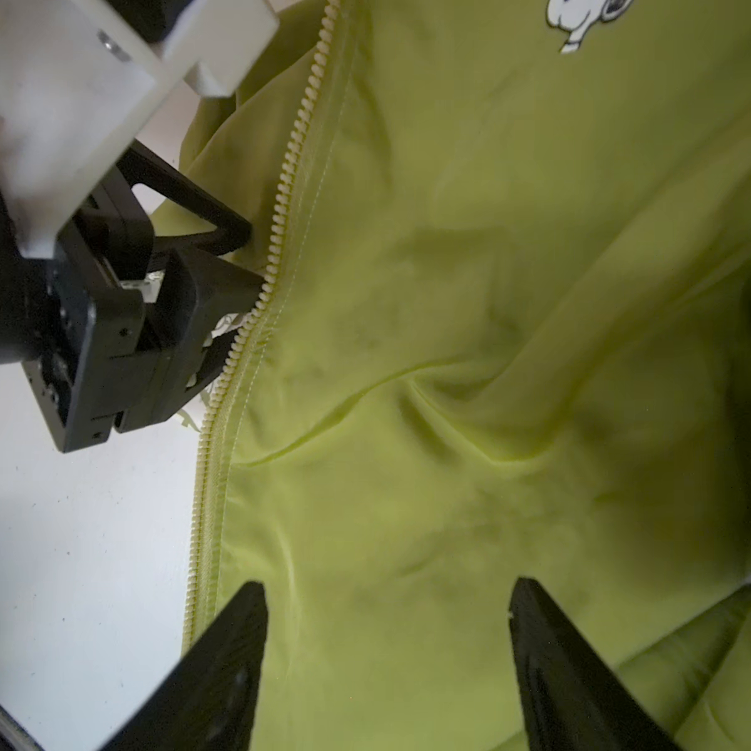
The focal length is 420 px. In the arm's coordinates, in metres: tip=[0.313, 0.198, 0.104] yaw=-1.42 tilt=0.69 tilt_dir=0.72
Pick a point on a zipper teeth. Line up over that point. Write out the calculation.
Zipper teeth: at (255, 316)
Going straight down, the gripper lands at: (460, 526)
Error right in the image: about -0.079 m
Error up in the image: about 0.078 m
Image right, in the arm's axes = (cos(yaw), sin(yaw)) = (cos(-1.42), sin(-1.42)) = (0.150, -0.989)
Image up, in the arm's axes = (-sin(yaw), cos(yaw)) = (0.989, 0.150)
Move = error right * image right + error up * image up = -0.079 * (0.150, -0.989) + 0.078 * (0.989, 0.150) = (0.065, 0.090) m
Goal = tip + move = (0.313, 0.198) + (0.065, 0.090) = (0.378, 0.288) m
Distance to move = sqrt(0.065^2 + 0.090^2) = 0.111 m
Lined up to begin with (within 0.02 m)? 0.111 >= 0.02, so no
